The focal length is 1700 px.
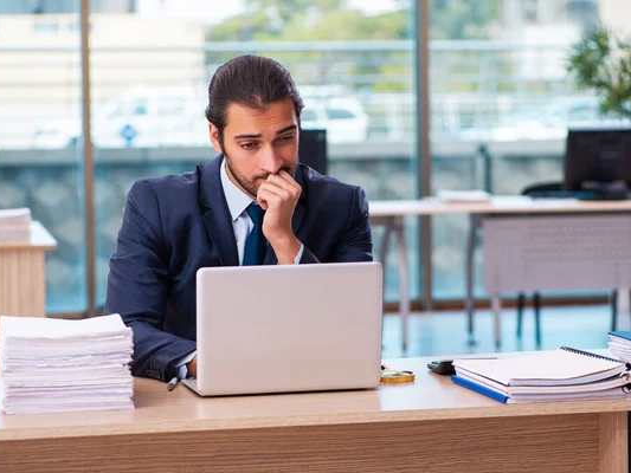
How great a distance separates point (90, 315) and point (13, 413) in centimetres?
793

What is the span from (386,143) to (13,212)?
420 centimetres

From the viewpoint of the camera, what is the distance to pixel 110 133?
1054 centimetres

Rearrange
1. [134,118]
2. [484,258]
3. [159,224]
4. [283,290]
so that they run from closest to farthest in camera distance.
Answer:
1. [283,290]
2. [159,224]
3. [484,258]
4. [134,118]

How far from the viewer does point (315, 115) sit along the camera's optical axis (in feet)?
35.8

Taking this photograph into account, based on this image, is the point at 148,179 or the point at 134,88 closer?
the point at 148,179

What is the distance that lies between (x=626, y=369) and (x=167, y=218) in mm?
1215

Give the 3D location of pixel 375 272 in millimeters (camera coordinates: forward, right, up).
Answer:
(2892, 103, -62)

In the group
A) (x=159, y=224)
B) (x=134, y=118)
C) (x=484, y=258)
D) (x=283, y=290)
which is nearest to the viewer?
(x=283, y=290)

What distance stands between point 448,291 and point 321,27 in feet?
6.51

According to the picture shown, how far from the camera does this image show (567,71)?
10705mm

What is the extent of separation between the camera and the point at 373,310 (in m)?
2.91

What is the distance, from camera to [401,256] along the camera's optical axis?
925 centimetres

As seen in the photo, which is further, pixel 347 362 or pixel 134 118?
pixel 134 118

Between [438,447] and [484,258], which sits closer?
[438,447]

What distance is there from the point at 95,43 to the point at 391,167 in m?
2.15

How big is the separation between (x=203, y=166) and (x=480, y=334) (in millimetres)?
6114

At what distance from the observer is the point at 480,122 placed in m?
11.2

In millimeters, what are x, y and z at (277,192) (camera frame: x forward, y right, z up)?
(3602, -80, 94)

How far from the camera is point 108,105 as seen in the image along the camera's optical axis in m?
10.5

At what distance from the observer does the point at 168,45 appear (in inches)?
417

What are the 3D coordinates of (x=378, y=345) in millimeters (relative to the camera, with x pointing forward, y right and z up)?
(2943, 109, -190)

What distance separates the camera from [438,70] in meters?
11.1
